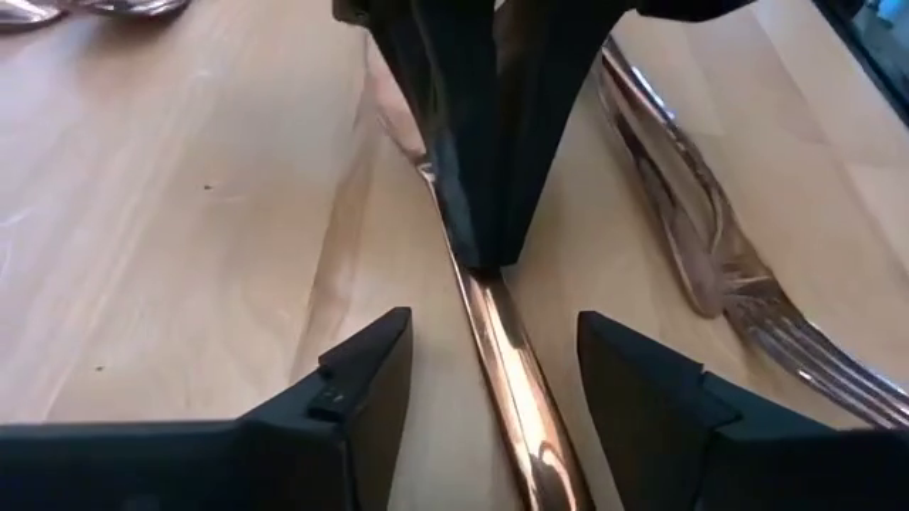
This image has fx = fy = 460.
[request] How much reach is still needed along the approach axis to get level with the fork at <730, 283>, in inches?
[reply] 1.2 in.
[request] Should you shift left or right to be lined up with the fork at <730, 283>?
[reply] Right.
